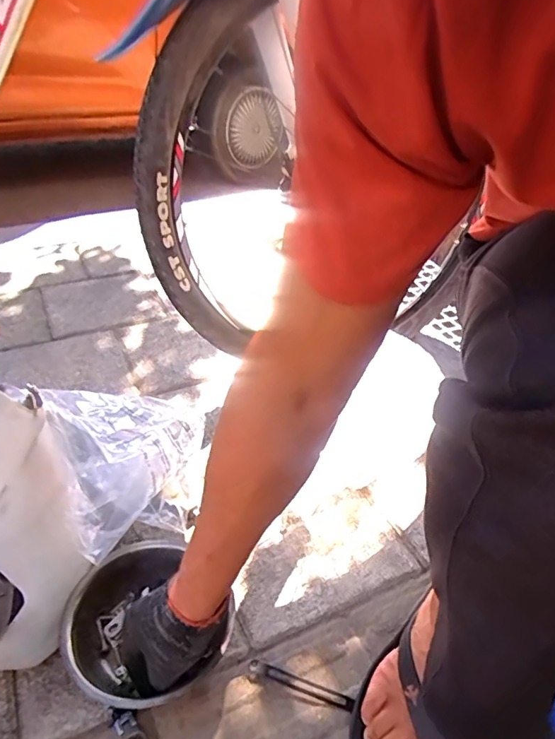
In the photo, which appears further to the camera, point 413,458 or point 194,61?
point 413,458

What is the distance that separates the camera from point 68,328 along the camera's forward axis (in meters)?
1.062

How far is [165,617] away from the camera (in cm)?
44.9

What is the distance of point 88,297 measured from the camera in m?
1.171

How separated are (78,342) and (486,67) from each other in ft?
3.212

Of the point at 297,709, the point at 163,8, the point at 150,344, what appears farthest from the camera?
the point at 150,344

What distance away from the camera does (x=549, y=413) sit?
161 mm

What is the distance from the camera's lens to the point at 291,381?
0.351 m

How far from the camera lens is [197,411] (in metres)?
0.889

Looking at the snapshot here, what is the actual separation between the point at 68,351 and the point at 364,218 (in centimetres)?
89.8

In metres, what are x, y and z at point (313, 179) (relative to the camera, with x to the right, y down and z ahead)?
(0.018, -0.094, 0.258)

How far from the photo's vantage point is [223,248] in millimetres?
2066

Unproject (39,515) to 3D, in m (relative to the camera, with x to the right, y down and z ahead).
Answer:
(-0.250, 0.156, 0.517)

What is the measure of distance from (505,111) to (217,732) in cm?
58.4

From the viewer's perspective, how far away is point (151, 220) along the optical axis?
738mm

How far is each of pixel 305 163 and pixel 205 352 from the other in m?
0.777

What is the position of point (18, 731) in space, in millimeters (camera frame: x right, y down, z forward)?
(-267, 374, 489)

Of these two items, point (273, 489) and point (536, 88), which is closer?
point (536, 88)

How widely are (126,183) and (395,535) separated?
2421mm

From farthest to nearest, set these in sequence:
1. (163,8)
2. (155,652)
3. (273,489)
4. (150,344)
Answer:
(150,344) > (163,8) > (155,652) > (273,489)

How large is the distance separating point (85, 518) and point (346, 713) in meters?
0.354

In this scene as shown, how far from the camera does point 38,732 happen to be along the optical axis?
0.489 m

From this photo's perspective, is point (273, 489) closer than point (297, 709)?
Yes
